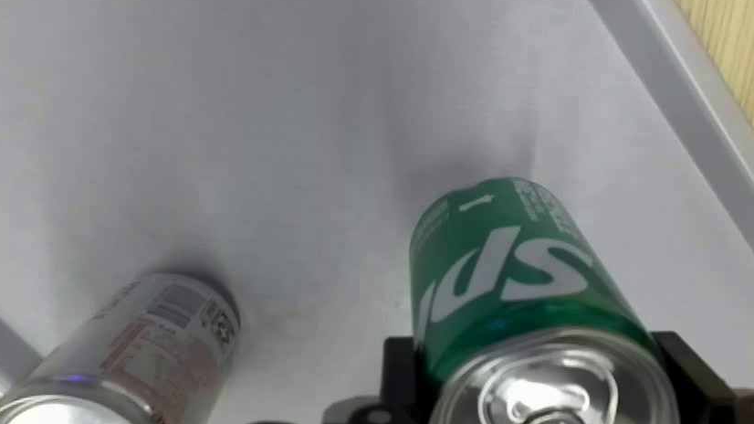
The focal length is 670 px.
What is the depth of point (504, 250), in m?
0.165
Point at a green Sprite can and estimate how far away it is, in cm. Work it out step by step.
Pixel: (555, 411)
Endpoints: (430, 422), (620, 294)
Apparent size = sqrt((620 - 430)^2 + (422 - 294)^2) = 229 px
True size: about 5.2 cm
Distance = focal length * true size / apparent size = 670 * 5.2 / 229 = 15.2 cm
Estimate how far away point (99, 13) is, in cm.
24.1
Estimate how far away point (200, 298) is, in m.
0.259
